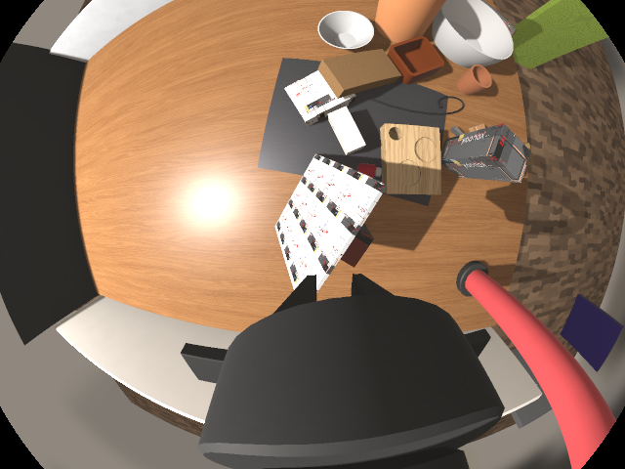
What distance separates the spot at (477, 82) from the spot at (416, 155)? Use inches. 8.4
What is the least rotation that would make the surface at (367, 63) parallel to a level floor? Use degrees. 22
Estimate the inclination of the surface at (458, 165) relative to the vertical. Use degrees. 0
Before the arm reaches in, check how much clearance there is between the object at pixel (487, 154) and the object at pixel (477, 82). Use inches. 4.9
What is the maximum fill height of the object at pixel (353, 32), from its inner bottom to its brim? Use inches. 1.8
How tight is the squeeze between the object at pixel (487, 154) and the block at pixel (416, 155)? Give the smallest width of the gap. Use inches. 0.4
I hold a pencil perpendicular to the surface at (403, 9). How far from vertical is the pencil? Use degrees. 89
